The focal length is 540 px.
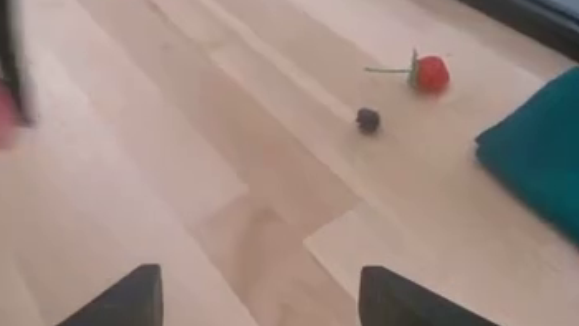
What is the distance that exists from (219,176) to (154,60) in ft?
0.459

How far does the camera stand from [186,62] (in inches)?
16.54

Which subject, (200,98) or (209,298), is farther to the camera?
(200,98)

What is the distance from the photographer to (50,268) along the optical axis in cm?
29.0

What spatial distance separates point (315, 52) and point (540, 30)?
160 mm

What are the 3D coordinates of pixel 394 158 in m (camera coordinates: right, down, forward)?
(0.063, -0.003, 0.344)

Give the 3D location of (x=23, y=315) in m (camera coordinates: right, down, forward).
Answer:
(-0.143, 0.082, 0.270)

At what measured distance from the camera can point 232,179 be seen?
335 mm

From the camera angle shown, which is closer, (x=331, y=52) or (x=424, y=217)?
(x=424, y=217)

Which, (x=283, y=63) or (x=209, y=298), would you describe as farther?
(x=283, y=63)

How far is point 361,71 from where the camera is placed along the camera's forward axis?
0.403m

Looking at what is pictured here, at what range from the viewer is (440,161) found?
1.117ft

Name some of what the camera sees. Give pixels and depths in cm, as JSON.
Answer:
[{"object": "small red berry", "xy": [430, 71], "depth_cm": 37.9}]

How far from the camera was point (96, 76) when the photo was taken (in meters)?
0.411

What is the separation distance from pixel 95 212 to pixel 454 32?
29.6cm

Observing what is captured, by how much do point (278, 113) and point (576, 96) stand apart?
18.2cm

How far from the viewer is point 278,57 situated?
420 mm

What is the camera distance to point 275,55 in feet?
1.384
